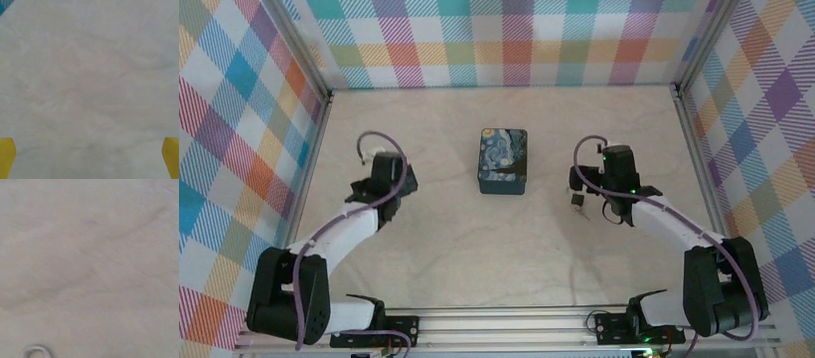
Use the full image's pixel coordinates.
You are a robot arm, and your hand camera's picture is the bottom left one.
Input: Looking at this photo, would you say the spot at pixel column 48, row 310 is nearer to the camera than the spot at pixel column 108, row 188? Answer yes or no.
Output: yes
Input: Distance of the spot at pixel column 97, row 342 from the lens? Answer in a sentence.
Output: From the lens, the spot at pixel column 97, row 342 is about 18.2 centimetres away.
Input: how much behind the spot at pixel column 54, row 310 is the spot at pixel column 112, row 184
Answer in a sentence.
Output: The spot at pixel column 112, row 184 is more remote from the camera than the spot at pixel column 54, row 310 by 5.3 centimetres.
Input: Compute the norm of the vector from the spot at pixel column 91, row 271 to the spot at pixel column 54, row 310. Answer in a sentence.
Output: The straight-line distance between the spot at pixel column 91, row 271 and the spot at pixel column 54, row 310 is 4.9 centimetres.
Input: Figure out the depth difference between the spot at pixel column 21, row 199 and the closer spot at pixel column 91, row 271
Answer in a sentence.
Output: The depth offset of the spot at pixel column 21, row 199 relative to the spot at pixel column 91, row 271 is 4.3 centimetres.
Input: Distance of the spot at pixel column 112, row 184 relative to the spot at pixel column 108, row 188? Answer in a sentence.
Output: The actual distance between the spot at pixel column 108, row 188 and the spot at pixel column 112, row 184 is close to 0.7 centimetres.
